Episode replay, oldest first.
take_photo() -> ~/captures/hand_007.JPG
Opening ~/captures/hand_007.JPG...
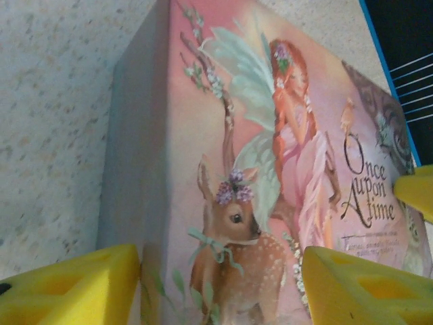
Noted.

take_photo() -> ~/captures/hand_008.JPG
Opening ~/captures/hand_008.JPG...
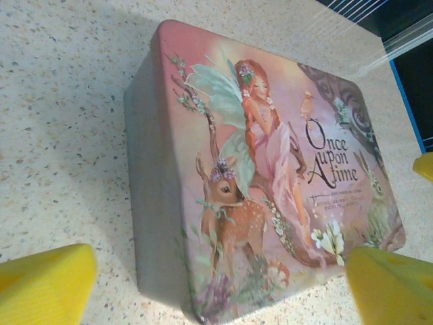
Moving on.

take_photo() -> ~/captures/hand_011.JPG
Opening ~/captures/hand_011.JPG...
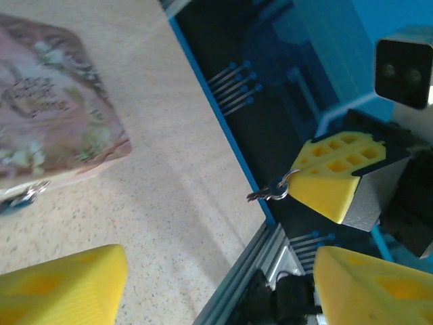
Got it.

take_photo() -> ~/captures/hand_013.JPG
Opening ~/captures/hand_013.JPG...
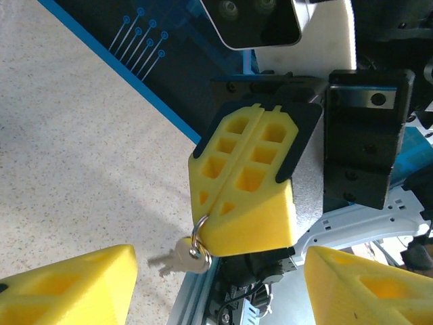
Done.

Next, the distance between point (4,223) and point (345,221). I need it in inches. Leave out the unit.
17.9
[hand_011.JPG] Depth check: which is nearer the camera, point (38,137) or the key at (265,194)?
key at (265,194)
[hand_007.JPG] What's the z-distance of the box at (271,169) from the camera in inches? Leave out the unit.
4.4
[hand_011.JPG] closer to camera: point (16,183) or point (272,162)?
point (16,183)
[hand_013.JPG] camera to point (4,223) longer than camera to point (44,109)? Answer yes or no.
No.
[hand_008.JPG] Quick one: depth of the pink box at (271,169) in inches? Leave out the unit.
6.9
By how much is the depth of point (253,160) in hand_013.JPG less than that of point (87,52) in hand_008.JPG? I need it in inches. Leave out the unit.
4.3
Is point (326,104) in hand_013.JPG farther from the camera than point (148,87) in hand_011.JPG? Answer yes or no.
No.
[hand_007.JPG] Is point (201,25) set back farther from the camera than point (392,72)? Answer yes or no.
No.
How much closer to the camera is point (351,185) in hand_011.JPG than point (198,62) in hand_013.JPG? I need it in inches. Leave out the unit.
19.2
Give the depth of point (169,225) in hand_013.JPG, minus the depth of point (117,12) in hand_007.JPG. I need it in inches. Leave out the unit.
11.7
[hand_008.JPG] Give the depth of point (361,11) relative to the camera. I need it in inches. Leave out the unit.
22.1
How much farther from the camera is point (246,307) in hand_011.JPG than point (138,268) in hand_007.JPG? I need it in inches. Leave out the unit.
16.0
